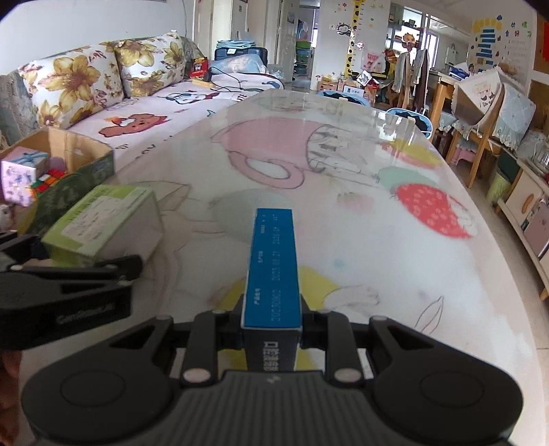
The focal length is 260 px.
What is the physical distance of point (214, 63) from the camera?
4.714ft

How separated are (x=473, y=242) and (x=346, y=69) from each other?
12.553 feet

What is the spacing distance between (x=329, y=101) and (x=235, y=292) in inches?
30.94

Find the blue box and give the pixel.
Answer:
[272,270]

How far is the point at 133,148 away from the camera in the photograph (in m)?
0.556

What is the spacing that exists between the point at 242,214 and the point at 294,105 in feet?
1.755

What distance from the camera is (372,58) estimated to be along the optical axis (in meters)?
2.776

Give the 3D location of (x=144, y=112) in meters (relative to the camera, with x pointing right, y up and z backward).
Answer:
(-0.510, 0.508, -0.832)

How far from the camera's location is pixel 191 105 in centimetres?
90.3

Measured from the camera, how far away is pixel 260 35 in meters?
2.732

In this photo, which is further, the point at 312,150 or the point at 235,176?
the point at 312,150

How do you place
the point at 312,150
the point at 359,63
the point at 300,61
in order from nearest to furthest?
the point at 312,150, the point at 359,63, the point at 300,61

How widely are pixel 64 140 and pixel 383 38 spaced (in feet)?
13.293

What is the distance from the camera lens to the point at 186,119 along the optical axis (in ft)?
2.353

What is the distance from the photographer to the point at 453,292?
7.46 inches

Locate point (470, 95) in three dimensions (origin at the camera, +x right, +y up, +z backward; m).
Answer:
(1.276, 0.942, -1.087)

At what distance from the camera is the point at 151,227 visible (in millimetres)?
185

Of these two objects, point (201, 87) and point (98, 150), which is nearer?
point (98, 150)
